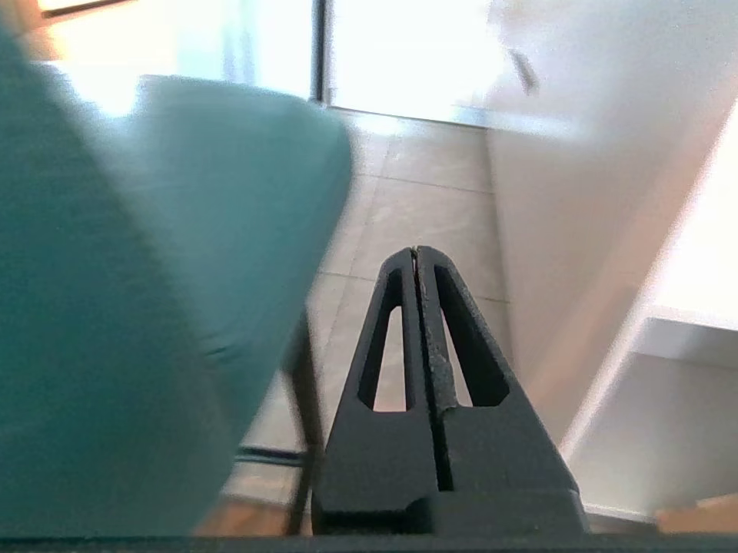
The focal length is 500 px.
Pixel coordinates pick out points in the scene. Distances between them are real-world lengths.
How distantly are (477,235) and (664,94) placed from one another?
3.292 feet

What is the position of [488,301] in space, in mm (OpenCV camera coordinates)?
(297, 61, 1205)

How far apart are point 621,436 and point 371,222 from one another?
939mm

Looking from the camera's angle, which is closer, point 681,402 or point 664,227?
point 664,227

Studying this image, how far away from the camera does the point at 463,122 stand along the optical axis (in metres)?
2.13

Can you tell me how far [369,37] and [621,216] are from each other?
177.3cm

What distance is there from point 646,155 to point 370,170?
1.33 m

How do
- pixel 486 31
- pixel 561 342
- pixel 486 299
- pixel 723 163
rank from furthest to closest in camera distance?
1. pixel 486 31
2. pixel 486 299
3. pixel 561 342
4. pixel 723 163

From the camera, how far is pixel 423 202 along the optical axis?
164.5 centimetres

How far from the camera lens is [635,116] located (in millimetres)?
572

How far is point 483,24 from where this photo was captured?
194.0cm

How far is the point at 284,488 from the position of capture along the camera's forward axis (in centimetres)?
78.2

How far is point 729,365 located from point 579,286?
42.5cm

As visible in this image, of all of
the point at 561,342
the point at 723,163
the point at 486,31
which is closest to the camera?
the point at 723,163

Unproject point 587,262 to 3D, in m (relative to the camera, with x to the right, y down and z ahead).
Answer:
(0.302, -0.020, 0.667)

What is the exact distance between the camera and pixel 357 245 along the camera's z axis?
4.591 ft

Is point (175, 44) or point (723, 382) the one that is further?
point (175, 44)

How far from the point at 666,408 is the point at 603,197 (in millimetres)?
429

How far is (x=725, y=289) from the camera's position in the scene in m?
0.44

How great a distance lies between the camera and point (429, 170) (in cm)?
185.5

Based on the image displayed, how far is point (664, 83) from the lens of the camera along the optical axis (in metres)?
0.50

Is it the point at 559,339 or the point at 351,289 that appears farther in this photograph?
the point at 351,289

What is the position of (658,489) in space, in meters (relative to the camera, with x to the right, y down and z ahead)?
(0.423, 0.311, 0.699)
